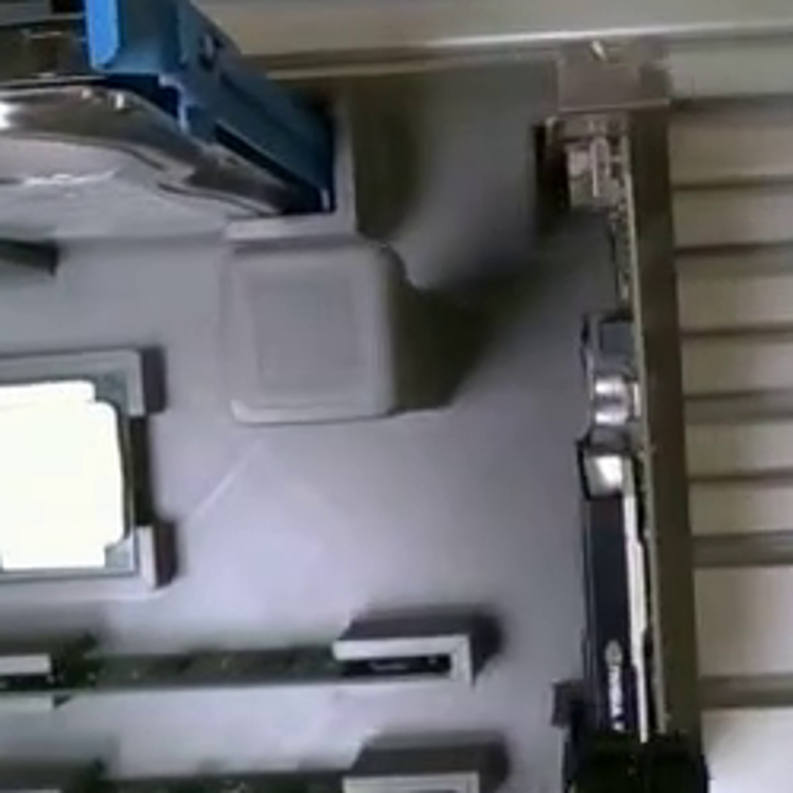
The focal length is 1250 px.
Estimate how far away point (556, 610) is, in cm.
33.4
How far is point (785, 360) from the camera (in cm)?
34.0
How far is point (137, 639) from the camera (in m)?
0.343
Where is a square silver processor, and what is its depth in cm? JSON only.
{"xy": [49, 423], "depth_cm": 32.8}
